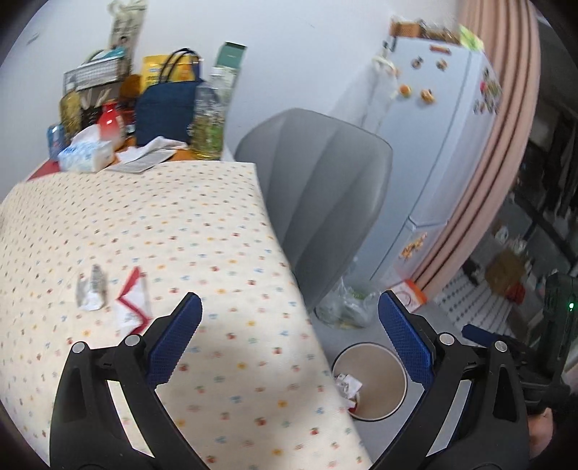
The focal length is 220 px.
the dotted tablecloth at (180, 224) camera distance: 29.6cm
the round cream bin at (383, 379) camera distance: 54.3cm
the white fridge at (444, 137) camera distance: 66.7cm
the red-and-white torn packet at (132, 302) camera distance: 17.0cm
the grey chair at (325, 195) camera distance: 58.3cm
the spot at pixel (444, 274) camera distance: 110.9cm
